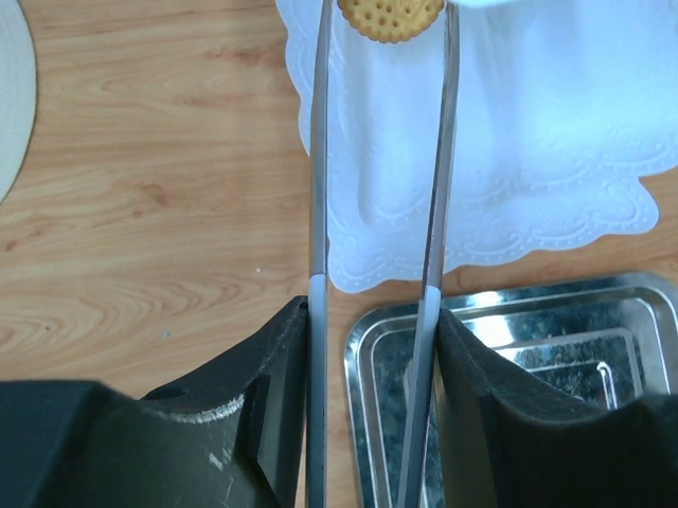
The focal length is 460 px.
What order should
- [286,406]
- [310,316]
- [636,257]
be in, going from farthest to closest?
[636,257]
[310,316]
[286,406]

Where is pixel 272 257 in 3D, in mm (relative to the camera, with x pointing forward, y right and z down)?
(352, -49, 3)

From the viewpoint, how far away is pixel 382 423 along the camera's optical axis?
0.331 meters

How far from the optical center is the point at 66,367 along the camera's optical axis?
0.349 m

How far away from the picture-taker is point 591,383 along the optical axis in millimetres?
326

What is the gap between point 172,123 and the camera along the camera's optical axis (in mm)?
369

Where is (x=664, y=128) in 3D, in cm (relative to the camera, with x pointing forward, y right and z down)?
(21.0, 15.9, -6.2)

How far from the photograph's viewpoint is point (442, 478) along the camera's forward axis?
80 mm

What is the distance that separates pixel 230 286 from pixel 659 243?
13.15 inches

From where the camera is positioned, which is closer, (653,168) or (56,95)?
(653,168)

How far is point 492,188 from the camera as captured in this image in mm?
215

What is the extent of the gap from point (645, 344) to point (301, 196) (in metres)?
0.286

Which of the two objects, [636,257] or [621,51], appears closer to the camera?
[621,51]

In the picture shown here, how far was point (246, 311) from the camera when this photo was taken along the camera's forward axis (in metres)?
0.348

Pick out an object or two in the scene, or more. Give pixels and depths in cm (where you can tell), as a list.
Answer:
- white cake stand (598, 127): 21.6 cm
- round biscuit (391, 16)

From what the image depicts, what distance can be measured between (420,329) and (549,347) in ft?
0.831

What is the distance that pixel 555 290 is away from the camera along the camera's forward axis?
0.326m

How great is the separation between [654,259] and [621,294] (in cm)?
4.1
